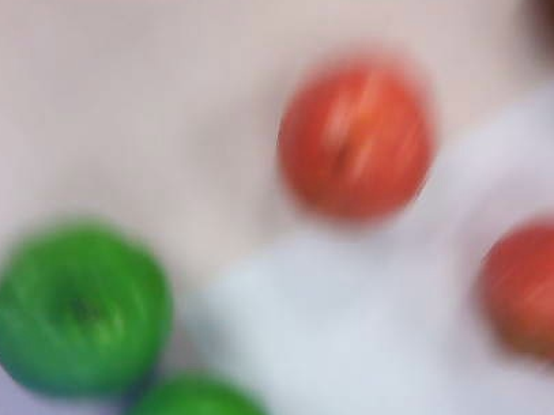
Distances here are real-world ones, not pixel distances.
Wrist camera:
Report the point-to-point distance between pixel (10, 340) and pixel (415, 411).

8.3 in

Report the point-to-point distance between pixel (251, 283) and pixel (149, 11).

6.3 in

Report the point-to-point distance between pixel (357, 414) and pixel (210, 148).

6.5 in

